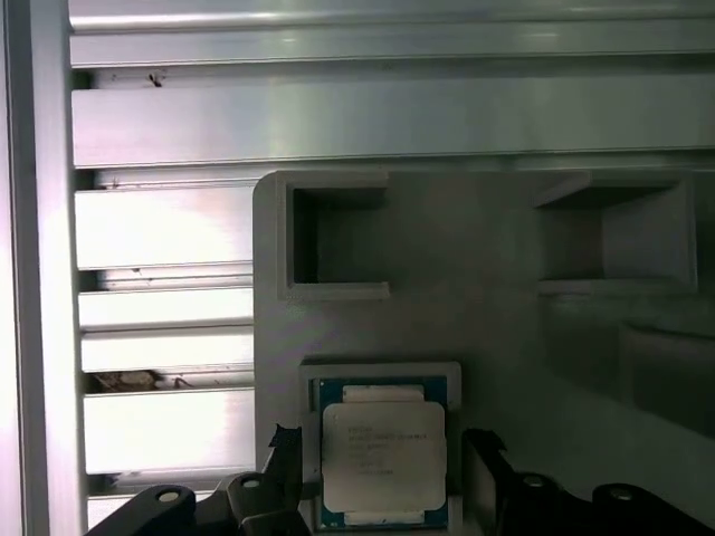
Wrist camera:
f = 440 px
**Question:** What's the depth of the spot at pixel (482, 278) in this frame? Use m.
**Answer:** 0.169 meters, roughly.

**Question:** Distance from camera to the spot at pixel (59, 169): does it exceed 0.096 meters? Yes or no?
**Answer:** Yes

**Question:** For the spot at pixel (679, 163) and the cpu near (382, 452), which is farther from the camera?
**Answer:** Probably the spot at pixel (679, 163).

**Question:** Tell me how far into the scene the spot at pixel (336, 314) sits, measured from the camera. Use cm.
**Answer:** That's 16.8 centimeters.

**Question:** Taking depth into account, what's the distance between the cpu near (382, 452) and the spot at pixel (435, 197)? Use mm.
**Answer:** approx 95 millimeters

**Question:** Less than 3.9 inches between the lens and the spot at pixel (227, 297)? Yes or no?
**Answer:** No

